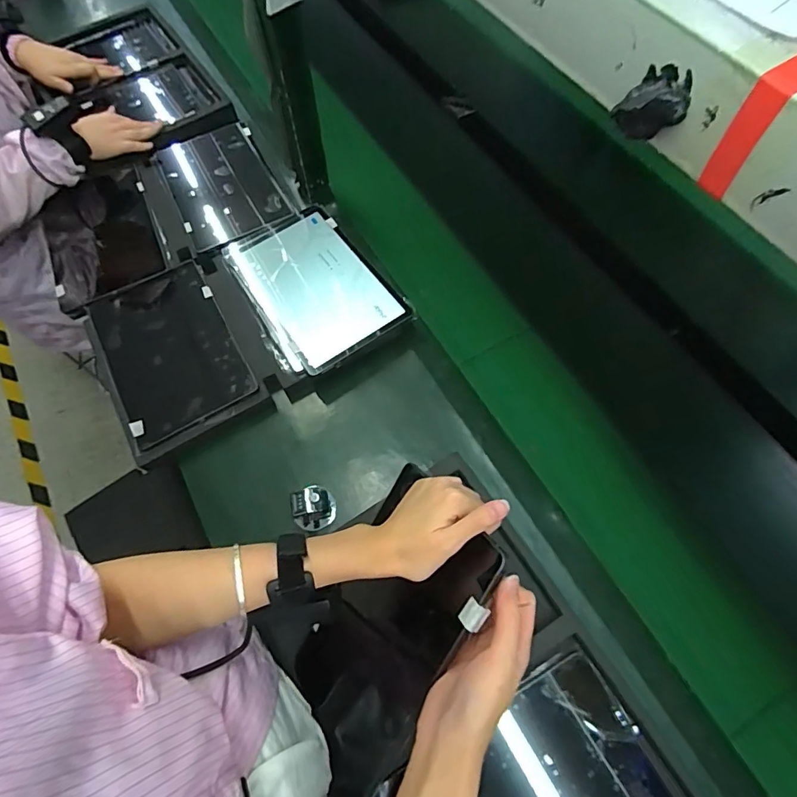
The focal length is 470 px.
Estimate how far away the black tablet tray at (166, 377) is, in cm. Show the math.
Opposite edges: (126, 287), (206, 431)
True size ≈ 22.7 cm
Apparent size = √((206 - 126)² + (431 - 287)²) = 165 px
Depth = focal length × true size / apparent size = 470 × 22.7 / 165 = 64.7 cm
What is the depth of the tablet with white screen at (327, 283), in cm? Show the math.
Opposite edges: (272, 227), (350, 355)
True size ≈ 21.4 cm
Apparent size = √((350 - 272)² + (355 - 227)²) = 150 px
Depth = focal length × true size / apparent size = 470 × 21.4 / 150 = 67.1 cm
